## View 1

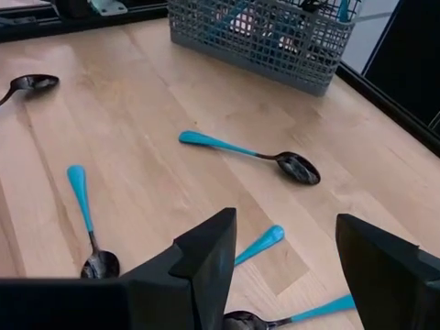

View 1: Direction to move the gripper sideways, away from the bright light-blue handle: right.
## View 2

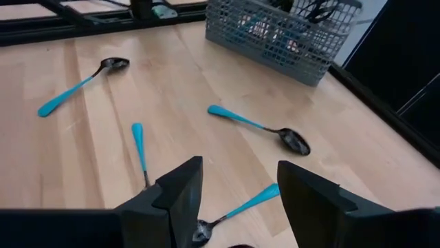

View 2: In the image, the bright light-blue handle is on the left.
